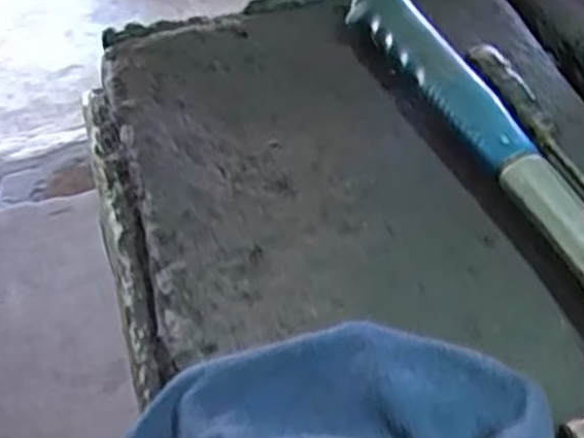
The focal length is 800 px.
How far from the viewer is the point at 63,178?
2.21 meters

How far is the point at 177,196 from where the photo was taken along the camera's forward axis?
430mm

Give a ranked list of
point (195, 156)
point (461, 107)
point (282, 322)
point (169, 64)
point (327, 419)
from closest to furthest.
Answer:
1. point (327, 419)
2. point (282, 322)
3. point (461, 107)
4. point (195, 156)
5. point (169, 64)

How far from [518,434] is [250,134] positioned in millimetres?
246

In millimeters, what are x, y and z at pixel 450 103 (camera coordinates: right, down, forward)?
(85, -62, 419)

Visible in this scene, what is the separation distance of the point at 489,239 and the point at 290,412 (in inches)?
5.33

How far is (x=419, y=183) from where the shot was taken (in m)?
0.42

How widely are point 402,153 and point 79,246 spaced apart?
51.21 inches

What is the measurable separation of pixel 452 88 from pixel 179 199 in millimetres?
157

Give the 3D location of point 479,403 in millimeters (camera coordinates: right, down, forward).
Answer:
(71, 70, 301)

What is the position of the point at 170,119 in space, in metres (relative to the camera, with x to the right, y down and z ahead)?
(-0.070, -0.059, 0.477)

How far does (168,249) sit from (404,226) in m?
0.12

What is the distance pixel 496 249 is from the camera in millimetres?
380

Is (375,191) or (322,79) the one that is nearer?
(375,191)

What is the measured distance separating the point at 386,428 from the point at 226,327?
0.10m

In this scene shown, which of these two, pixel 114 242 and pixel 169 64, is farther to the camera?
pixel 169 64

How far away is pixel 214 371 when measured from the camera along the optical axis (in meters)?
0.34

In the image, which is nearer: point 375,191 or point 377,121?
point 375,191

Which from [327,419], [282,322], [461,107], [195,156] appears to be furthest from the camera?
[195,156]

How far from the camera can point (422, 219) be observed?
1.315ft

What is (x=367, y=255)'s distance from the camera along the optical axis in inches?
15.53

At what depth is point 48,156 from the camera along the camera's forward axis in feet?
7.47

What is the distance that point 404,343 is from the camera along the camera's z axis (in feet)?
1.04
